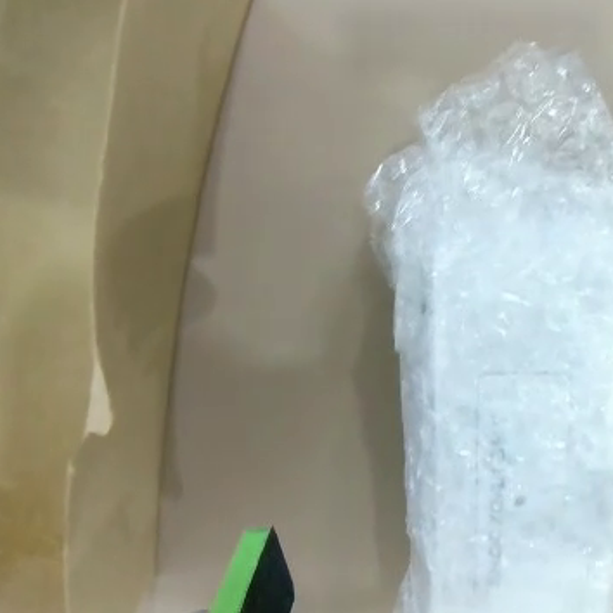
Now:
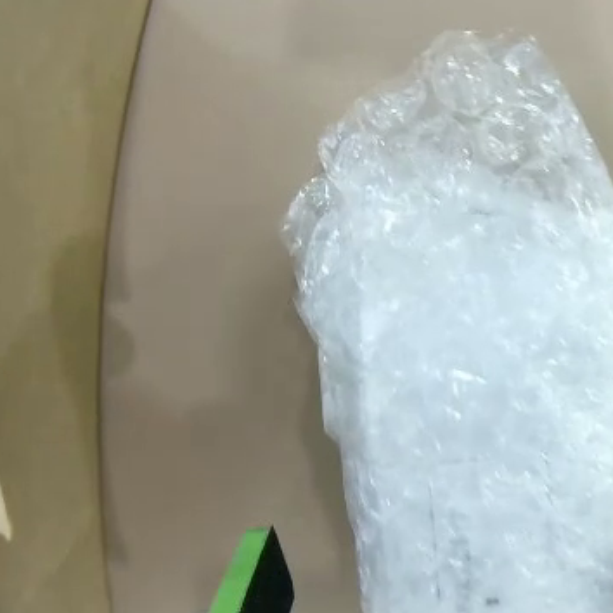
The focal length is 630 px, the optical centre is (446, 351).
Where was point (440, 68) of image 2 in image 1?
[511, 67]
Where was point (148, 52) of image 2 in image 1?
[246, 44]
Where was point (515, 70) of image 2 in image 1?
[563, 73]
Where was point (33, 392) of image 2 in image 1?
[133, 320]
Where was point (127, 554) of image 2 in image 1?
[181, 492]
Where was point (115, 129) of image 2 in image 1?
[215, 106]
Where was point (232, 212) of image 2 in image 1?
[313, 186]
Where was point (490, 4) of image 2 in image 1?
[542, 25]
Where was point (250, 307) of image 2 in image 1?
[321, 269]
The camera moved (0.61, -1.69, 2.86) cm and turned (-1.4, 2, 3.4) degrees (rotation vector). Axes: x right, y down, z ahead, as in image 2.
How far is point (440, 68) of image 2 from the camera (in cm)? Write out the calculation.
Match in image 1: (511, 67)
Lens distortion: too large to triangulate
Depth ≈ 8.2 cm
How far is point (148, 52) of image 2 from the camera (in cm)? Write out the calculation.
Match in image 1: (246, 44)
Lens distortion: too large to triangulate
Depth ≈ 15.0 cm
